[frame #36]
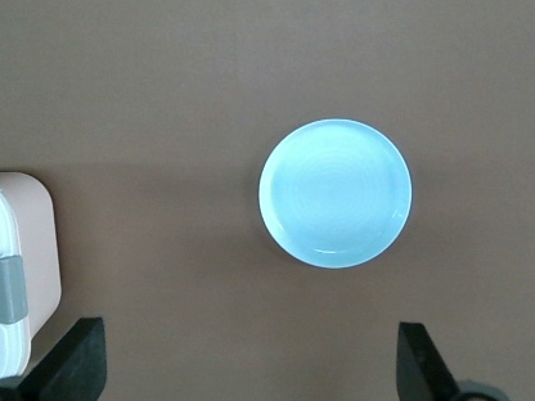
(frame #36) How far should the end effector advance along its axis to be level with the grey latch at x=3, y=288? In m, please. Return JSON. {"result_m": 0.301}
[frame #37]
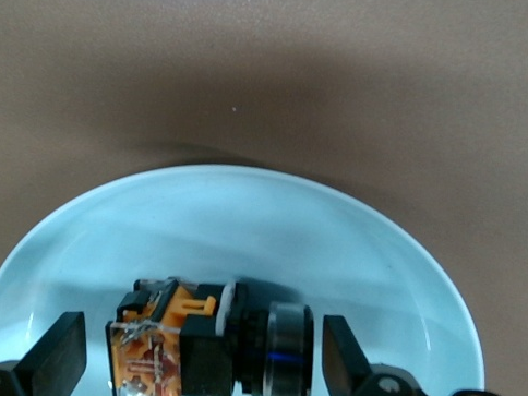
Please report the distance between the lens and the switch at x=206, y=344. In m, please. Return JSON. {"result_m": 0.132}
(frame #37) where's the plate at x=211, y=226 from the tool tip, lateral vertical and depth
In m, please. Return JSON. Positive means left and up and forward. {"left_m": -0.002, "up_m": 0.043, "forward_m": -0.012}
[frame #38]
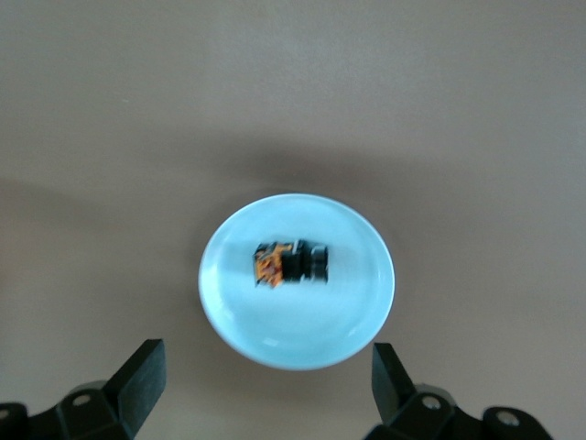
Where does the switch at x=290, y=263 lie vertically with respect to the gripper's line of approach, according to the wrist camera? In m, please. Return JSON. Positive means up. {"up_m": 0.005}
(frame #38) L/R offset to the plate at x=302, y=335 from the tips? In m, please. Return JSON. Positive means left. {"left_m": -0.020}
